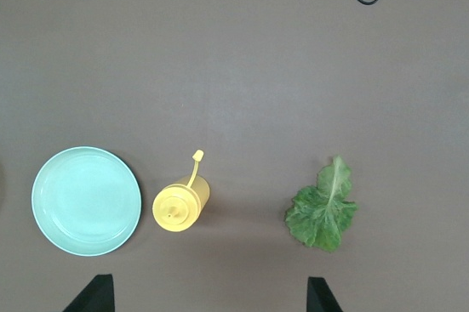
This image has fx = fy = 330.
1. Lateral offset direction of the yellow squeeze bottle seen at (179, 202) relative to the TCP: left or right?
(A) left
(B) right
(A)
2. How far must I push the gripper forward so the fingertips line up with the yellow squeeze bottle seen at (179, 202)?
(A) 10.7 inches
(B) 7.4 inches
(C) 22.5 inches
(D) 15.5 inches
(A)
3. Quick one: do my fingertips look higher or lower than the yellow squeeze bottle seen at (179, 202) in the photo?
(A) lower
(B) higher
(A)
